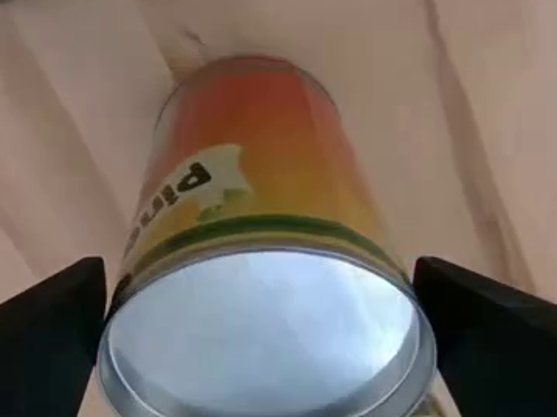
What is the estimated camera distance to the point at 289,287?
0.295ft

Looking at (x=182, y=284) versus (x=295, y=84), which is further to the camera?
(x=295, y=84)

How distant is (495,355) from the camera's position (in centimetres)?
8.6

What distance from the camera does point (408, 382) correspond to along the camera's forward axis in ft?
0.33

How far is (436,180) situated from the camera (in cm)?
19.8

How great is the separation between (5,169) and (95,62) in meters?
0.06

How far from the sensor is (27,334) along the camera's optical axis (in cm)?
6.9

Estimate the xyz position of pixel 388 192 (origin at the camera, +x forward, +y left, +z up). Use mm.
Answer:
(198, -41, 6)

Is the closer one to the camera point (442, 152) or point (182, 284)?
point (182, 284)

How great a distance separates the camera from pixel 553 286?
221mm

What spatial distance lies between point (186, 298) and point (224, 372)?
0.065 ft

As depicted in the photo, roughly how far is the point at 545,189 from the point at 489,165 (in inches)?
0.98

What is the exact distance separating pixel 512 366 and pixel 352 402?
3.4cm

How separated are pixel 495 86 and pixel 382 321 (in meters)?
0.12

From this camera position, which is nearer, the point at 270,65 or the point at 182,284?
the point at 182,284

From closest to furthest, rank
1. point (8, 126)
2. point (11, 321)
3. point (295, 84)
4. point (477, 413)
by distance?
point (11, 321)
point (477, 413)
point (295, 84)
point (8, 126)

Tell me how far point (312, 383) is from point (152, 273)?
40 mm

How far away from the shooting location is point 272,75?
0.15 metres

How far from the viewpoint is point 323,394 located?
0.341ft

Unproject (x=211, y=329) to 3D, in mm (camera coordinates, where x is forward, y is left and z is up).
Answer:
(93, 13, -22)

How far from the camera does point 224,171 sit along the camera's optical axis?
0.336 ft

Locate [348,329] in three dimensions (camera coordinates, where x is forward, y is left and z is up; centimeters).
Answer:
(9.6, -1.3, -2.2)

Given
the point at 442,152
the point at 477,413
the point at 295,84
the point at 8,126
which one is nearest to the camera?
the point at 477,413
